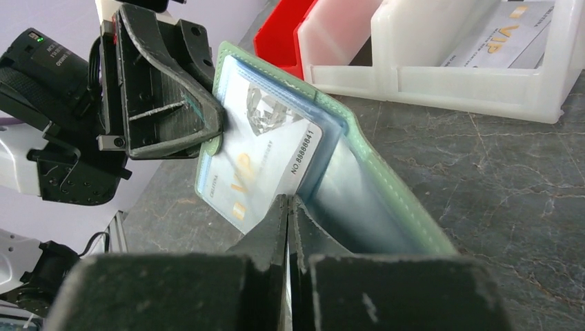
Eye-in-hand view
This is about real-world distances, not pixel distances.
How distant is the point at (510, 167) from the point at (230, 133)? Roughly 0.18 meters
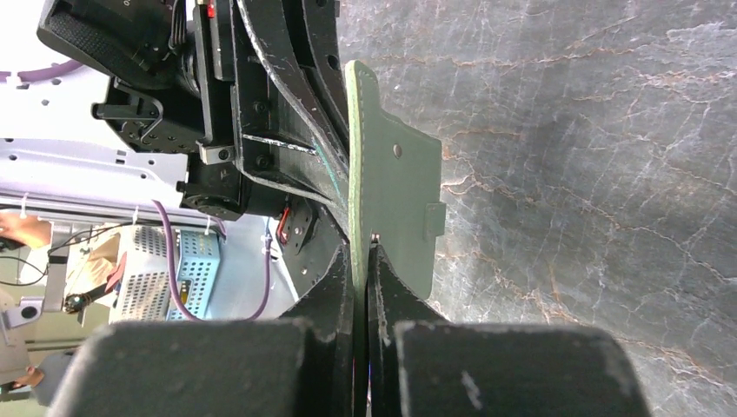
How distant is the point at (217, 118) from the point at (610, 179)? Roughly 0.21 meters
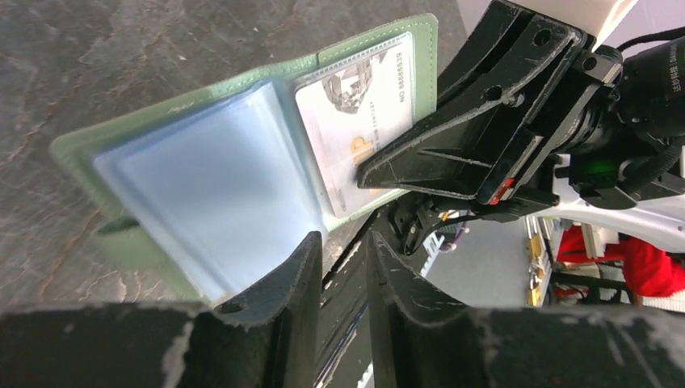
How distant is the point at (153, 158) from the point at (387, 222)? Roughly 0.32 meters
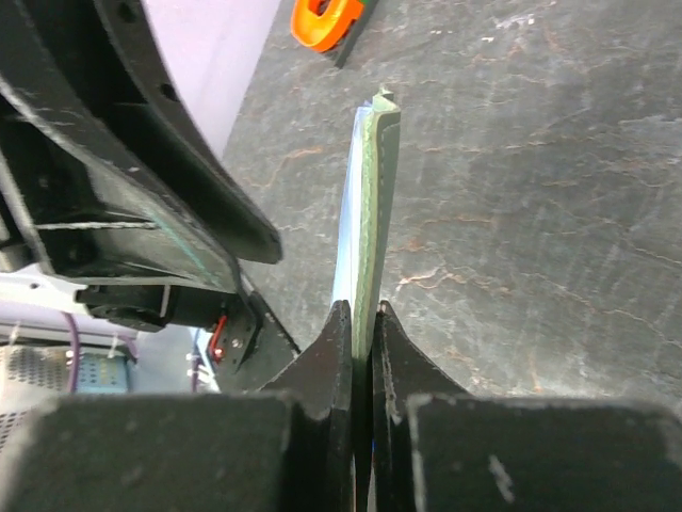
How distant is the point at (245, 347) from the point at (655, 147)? Roughly 0.40 meters
